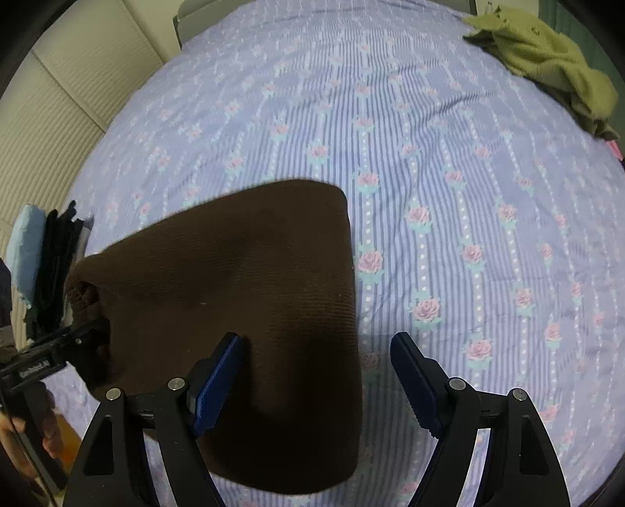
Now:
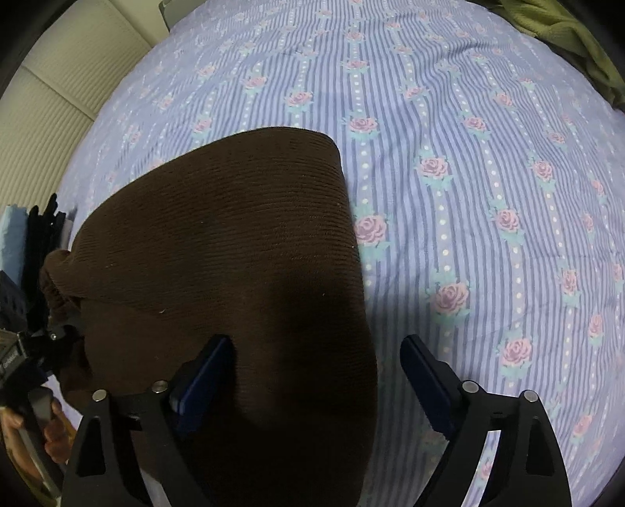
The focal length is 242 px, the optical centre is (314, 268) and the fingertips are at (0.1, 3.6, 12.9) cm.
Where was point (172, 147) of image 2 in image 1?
[208, 180]
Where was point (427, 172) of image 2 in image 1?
[413, 219]
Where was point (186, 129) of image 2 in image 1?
[220, 165]
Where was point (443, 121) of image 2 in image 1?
[429, 176]
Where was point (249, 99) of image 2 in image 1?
[275, 146]
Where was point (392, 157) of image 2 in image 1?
[388, 207]
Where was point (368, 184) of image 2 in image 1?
[370, 227]
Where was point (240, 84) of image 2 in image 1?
[267, 130]
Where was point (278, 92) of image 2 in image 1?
[300, 142]
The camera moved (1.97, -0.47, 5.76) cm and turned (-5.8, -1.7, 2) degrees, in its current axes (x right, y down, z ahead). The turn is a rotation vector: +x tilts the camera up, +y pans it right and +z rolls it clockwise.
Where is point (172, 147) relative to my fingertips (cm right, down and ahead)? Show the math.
In image 1: (208, 180)
Lens distortion: too large to triangulate
Estimated depth ≈ 20.0 cm
Right of the camera ≈ -15.1 cm
Down from the camera ≈ -12.8 cm
From the fingertips = (right, down, depth) − fingertips = (-15.1, -12.8, 20.0) − (0.1, 3.6, 12.9) = (-15.2, -16.4, 7.1) cm
Is that point where the fingertips would close? no
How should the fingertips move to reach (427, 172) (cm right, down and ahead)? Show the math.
In image 1: (413, 219)
Lens distortion: too large to triangulate
Estimated depth ≈ 13.7 cm
Right of the camera ≈ 7.4 cm
Down from the camera ≈ -6.3 cm
From the fingertips = (right, down, depth) − fingertips = (7.4, -6.3, 13.7) − (0.1, 3.6, 12.9) = (7.3, -9.9, 0.8) cm
Is that point where the fingertips would close? no
